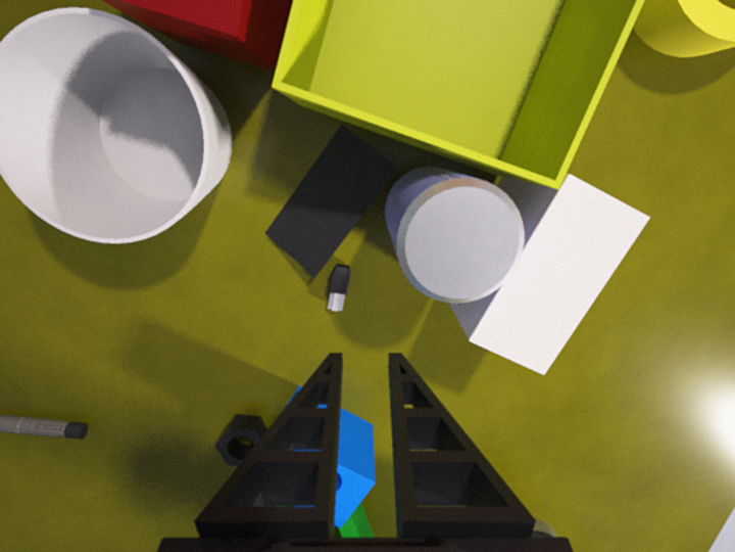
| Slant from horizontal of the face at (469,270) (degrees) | 0 |
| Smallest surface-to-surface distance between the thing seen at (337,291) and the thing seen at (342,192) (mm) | 9 |
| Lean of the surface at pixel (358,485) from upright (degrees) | 90 |
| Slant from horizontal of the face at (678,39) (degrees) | 90 |
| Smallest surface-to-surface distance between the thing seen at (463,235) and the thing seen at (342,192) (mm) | 6 |
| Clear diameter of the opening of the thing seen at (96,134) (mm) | 116 |
